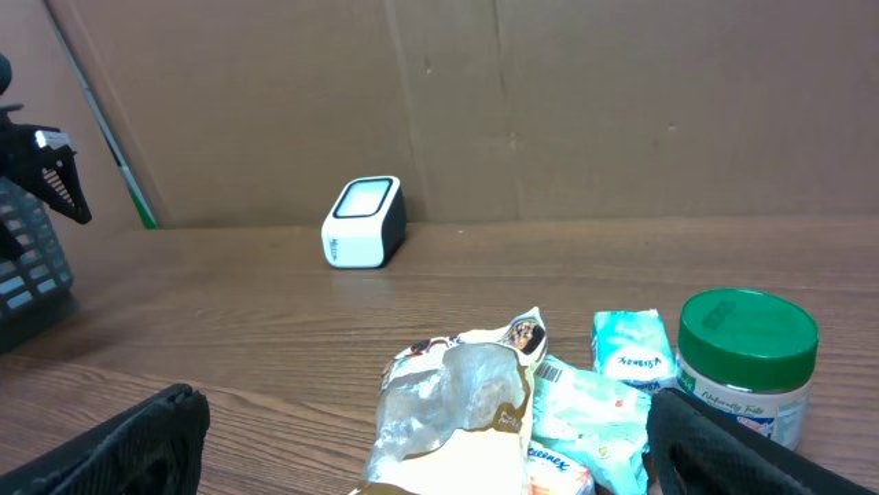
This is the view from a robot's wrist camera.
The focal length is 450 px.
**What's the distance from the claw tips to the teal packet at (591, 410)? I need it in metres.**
0.231 metres

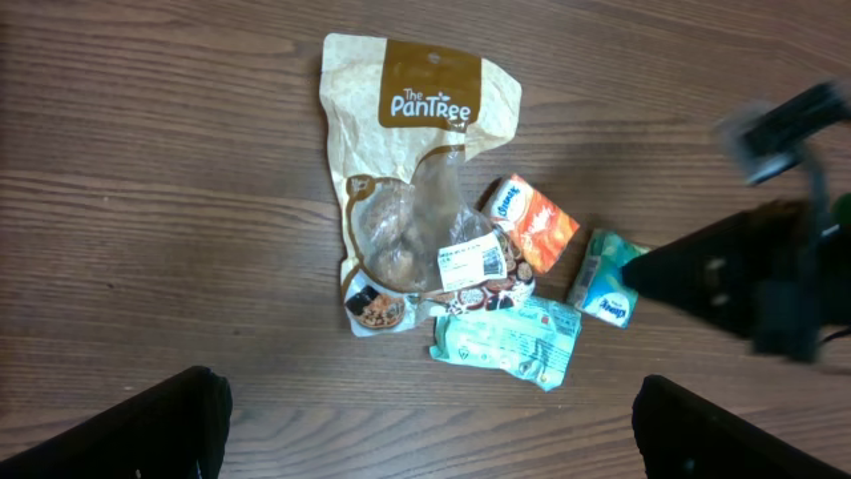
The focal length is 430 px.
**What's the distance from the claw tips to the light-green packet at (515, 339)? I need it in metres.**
0.263 metres

